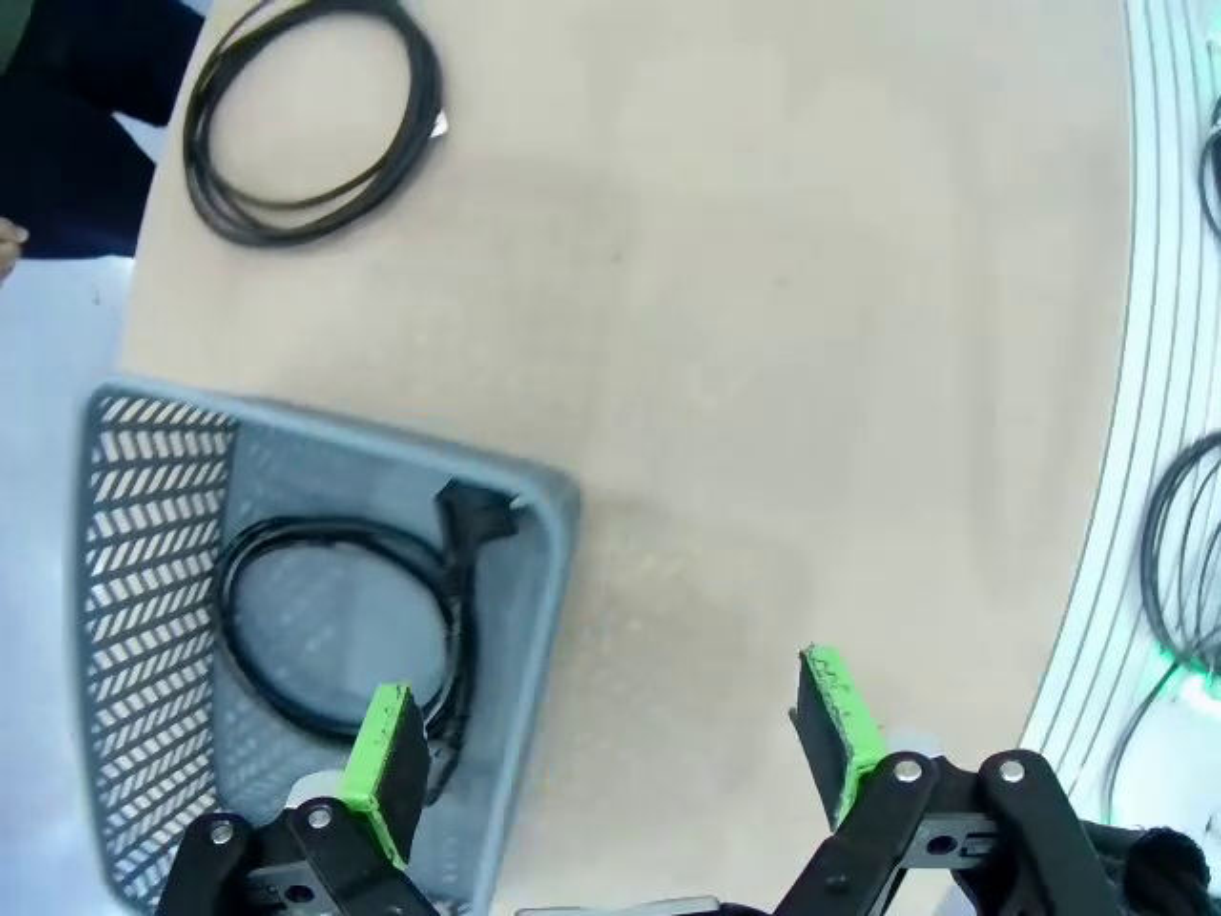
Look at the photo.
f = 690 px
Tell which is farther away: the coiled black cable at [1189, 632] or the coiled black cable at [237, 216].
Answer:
That would be the coiled black cable at [1189, 632].
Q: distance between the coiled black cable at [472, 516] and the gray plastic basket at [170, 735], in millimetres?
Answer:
My estimate is 234mm.
